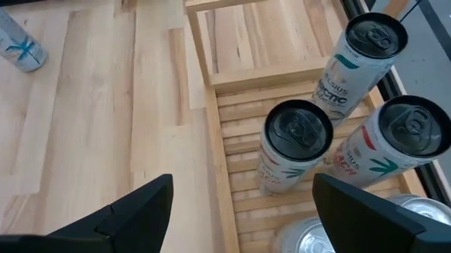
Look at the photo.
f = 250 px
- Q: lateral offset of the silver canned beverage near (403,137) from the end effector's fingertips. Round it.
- 13 cm to the right
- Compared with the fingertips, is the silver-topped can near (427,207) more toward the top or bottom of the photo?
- bottom
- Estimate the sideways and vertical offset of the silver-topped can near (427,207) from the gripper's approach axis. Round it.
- 16 cm to the right, 7 cm down
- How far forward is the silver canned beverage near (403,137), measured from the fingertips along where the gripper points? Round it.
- approx. 9 cm
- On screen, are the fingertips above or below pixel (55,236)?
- above
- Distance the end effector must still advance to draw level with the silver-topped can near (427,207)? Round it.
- approx. 8 cm
